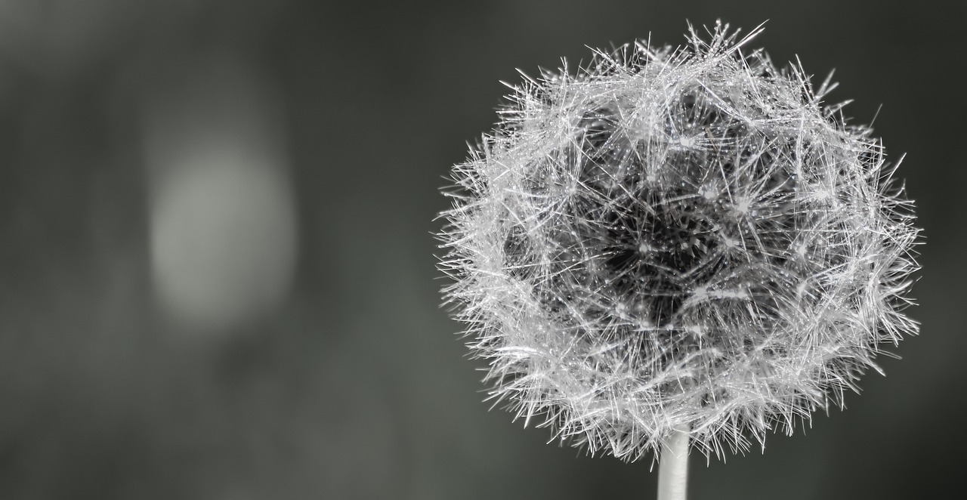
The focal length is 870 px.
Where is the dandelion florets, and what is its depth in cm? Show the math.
Pixel: (677, 248)
Edge pixels: (441, 264), (912, 237)
Size in pixels = √((912 − 441)² + (264 − 237)²) = 472 px
Real size ≈ 4.4 cm
Distance = focal length × real size ÷ size in pixels = 870 × 4.4 ÷ 472 = 8.1 cm
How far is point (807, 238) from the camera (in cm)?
7.9
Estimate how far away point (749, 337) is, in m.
0.079
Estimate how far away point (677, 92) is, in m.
0.080
